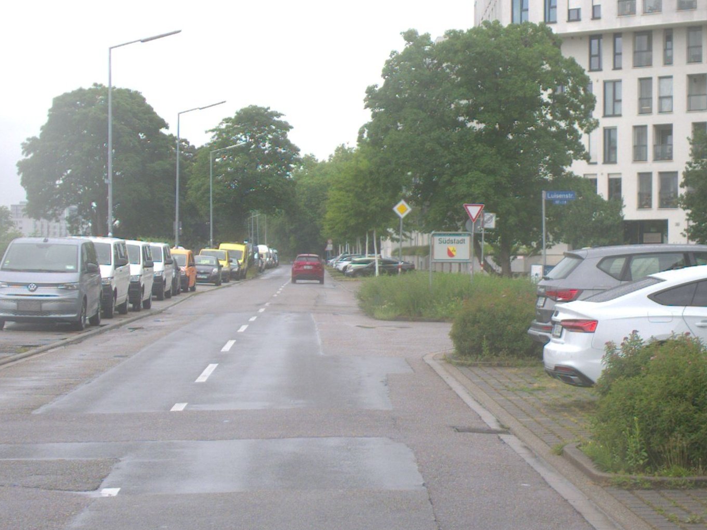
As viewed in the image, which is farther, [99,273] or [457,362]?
[99,273]

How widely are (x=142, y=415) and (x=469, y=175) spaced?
63775mm

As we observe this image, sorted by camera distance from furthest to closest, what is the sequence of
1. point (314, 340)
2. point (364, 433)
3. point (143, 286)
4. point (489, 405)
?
point (143, 286) > point (314, 340) > point (489, 405) > point (364, 433)

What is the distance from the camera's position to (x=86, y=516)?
411 inches

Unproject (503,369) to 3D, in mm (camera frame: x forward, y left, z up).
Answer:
(23036, -1937, -1330)

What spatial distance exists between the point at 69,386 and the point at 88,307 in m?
16.0

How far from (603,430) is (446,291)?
89.1 ft

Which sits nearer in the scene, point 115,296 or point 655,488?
point 655,488

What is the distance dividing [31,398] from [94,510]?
8.00m

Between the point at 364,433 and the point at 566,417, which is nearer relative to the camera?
the point at 364,433

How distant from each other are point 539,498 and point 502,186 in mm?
67872

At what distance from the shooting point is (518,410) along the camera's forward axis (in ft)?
58.0

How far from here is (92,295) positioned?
118 feet

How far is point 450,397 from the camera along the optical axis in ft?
62.3

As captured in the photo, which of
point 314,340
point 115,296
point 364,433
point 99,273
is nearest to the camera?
point 364,433

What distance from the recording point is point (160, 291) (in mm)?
50890

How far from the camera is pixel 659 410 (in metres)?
12.3

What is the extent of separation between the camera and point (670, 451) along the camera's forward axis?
12220 millimetres

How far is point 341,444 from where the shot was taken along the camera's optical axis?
13.8 metres

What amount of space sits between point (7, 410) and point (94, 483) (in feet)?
17.8

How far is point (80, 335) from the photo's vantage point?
31.6 metres

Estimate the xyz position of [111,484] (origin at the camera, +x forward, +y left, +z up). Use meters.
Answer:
(11.84, 1.60, -1.44)

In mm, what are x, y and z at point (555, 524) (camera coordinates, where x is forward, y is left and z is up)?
(10331, -1165, -1484)
